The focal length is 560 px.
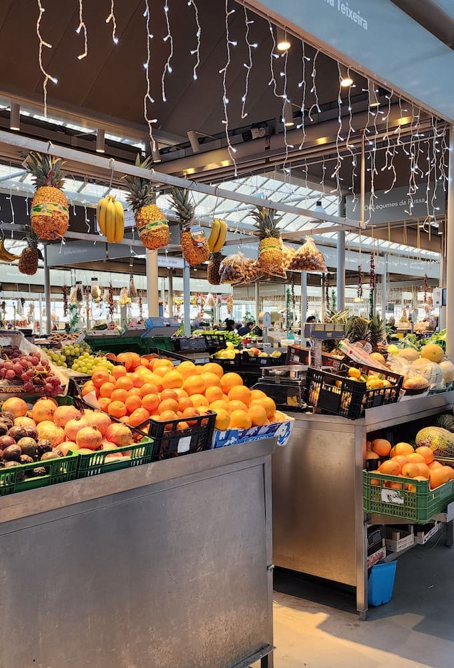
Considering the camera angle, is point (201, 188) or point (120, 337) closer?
point (201, 188)

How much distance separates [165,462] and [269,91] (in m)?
5.78

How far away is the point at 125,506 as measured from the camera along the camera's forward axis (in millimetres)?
2178

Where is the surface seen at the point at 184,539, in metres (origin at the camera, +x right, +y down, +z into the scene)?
(-0.18, 0.87, 2.38)

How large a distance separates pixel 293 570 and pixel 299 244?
12554 millimetres

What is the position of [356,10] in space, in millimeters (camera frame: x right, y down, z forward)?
(940, -2342, 4062)

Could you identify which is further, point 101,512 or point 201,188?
point 201,188

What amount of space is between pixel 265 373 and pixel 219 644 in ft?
5.54

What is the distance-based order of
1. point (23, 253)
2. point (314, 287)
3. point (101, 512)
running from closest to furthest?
point (101, 512) → point (23, 253) → point (314, 287)

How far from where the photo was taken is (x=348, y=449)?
10.9 ft

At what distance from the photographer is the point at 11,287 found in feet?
58.7

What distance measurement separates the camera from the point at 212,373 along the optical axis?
10.3 feet

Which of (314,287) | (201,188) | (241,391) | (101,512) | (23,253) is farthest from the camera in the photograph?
(314,287)

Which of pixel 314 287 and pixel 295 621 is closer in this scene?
pixel 295 621

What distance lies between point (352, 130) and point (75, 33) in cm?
308

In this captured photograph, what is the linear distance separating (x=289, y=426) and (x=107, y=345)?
142 inches

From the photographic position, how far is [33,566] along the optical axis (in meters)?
1.89

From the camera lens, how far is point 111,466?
2148 mm

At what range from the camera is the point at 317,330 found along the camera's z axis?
430 cm

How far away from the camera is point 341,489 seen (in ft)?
11.0

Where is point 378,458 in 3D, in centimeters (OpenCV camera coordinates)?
(91, 75, 337)

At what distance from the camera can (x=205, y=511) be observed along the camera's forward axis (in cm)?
247

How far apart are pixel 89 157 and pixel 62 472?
2.15 metres
